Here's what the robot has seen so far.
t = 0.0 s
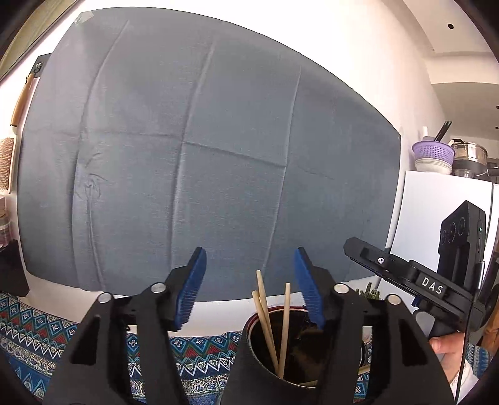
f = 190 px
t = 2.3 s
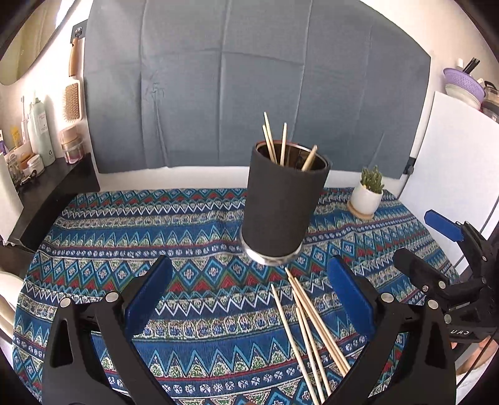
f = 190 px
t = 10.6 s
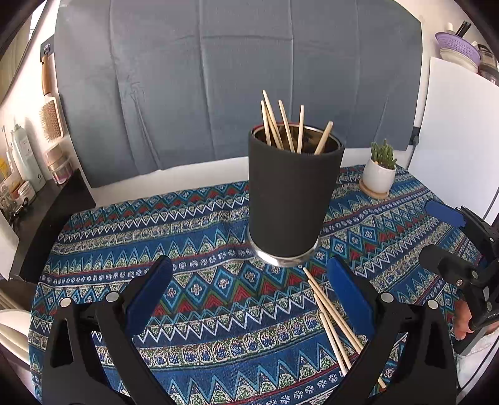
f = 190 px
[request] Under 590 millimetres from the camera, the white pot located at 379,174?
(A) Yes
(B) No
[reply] A
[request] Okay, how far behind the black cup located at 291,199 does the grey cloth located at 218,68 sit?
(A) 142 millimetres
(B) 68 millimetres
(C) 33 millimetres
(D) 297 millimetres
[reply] A
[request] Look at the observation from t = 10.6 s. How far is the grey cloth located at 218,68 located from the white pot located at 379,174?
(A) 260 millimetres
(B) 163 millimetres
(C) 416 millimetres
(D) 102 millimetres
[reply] C
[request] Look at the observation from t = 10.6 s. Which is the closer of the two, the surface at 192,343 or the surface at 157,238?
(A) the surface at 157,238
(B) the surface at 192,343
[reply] B
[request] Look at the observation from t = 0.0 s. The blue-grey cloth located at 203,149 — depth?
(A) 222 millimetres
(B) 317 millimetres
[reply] B
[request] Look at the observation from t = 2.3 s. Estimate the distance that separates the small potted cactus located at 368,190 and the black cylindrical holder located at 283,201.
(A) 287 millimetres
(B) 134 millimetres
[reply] A
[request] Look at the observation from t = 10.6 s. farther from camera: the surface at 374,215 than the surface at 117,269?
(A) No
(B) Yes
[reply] B
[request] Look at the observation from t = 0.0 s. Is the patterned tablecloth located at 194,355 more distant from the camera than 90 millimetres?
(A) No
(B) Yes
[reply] B
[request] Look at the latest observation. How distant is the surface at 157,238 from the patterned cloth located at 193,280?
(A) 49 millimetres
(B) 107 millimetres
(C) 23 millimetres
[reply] B
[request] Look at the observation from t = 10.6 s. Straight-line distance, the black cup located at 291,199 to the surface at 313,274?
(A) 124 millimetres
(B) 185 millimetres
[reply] A
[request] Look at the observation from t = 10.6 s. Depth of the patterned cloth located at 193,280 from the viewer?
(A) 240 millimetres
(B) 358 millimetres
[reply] A
